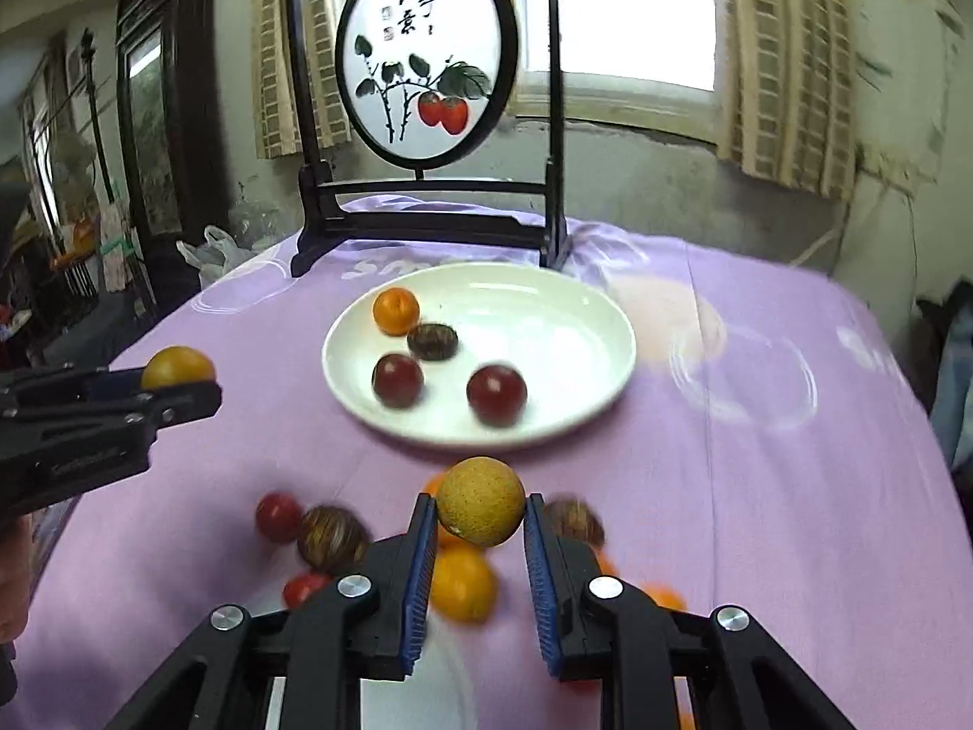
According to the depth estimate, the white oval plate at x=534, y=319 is 40.0 centimetres from the camera.
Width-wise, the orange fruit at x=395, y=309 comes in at 4.4 centimetres.
